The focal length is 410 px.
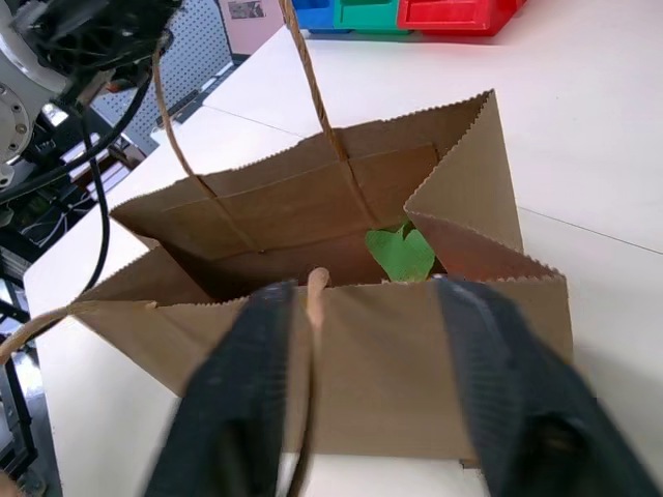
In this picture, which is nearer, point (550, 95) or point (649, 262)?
point (649, 262)

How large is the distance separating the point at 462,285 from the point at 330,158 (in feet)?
0.490

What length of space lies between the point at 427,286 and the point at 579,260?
197 mm

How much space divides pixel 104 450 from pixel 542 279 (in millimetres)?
369

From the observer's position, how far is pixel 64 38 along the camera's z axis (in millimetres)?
183

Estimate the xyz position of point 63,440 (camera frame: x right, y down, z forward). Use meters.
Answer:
(-0.231, 0.169, 0.355)

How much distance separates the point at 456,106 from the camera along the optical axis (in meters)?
0.171

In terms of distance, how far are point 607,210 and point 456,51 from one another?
0.924 feet

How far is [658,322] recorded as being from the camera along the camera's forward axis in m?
0.216

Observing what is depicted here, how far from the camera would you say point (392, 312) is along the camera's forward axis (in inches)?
4.89

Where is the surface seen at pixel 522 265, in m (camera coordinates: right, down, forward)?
(0.049, 0.004, 0.102)

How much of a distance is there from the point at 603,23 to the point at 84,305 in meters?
0.480

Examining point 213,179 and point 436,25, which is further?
point 436,25

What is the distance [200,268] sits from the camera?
0.304 m

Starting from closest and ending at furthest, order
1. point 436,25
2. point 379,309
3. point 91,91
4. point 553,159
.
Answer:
1. point 379,309
2. point 91,91
3. point 553,159
4. point 436,25

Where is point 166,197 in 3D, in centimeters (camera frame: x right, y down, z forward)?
(-10.1, -3.2, 25.8)

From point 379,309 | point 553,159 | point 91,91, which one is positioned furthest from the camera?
point 553,159

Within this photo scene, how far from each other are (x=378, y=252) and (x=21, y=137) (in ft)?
0.737

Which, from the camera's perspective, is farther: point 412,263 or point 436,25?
point 436,25

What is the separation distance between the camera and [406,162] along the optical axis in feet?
0.692

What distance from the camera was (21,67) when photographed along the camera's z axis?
197 millimetres

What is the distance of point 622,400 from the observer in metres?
0.204

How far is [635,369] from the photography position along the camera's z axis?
208mm
